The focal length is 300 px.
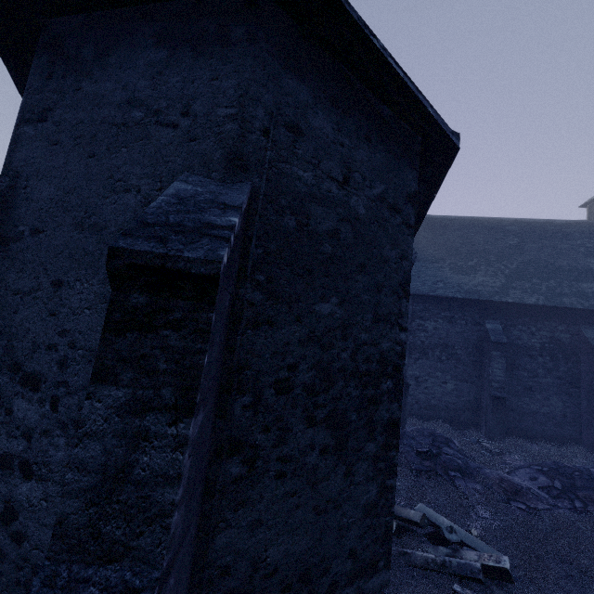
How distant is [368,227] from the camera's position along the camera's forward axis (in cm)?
420

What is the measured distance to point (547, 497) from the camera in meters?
8.33

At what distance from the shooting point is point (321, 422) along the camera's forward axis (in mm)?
3541

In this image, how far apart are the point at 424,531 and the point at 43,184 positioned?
8.60 metres

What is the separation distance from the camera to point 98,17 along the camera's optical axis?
3.68 m

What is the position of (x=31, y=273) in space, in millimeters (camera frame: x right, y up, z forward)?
(-2885, 257, 3223)

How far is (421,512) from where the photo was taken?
5.55 m

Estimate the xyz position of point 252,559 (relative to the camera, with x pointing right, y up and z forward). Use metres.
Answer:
(-0.44, -2.59, 2.93)

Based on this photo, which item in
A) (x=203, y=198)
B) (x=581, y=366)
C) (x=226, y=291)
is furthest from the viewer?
(x=581, y=366)

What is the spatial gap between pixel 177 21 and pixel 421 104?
3.20 m

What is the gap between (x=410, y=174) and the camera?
4.93 m

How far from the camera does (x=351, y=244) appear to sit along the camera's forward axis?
398 cm

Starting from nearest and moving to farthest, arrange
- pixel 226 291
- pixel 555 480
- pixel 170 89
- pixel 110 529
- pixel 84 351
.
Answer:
pixel 110 529, pixel 226 291, pixel 84 351, pixel 170 89, pixel 555 480

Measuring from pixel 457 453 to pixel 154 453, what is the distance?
1195cm

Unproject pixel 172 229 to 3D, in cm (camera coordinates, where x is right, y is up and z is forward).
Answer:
(-86, 46, 205)

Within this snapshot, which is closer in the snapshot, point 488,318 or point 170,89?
point 170,89

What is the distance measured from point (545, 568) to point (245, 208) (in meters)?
7.32

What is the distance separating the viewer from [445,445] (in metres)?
10.9

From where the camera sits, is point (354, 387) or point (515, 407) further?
point (515, 407)

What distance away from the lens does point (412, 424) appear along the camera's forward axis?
45.9ft

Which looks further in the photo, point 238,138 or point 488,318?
point 488,318

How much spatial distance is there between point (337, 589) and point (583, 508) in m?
8.63

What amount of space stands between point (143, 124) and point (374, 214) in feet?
10.1
